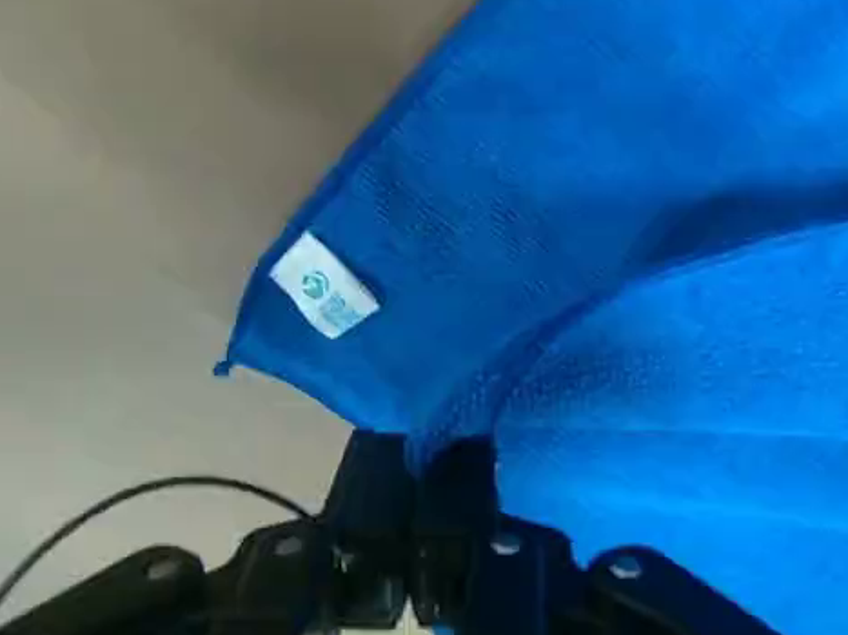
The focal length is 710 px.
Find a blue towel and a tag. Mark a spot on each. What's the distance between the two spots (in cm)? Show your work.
Blue towel: at (689, 227), depth ~ 20.8 cm
Tag: at (322, 287), depth ~ 23.1 cm
Difference across the image ~ 11.5 cm
Depth difference = 23.1 - 20.8 = 2.3 cm
Distance = sqrt(difference across the image**2 + depth difference**2) = sqrt(11.5**2 + 2.3**2) = 11.7 cm
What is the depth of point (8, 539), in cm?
32.3
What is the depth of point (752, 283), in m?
0.205
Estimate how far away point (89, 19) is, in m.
0.199
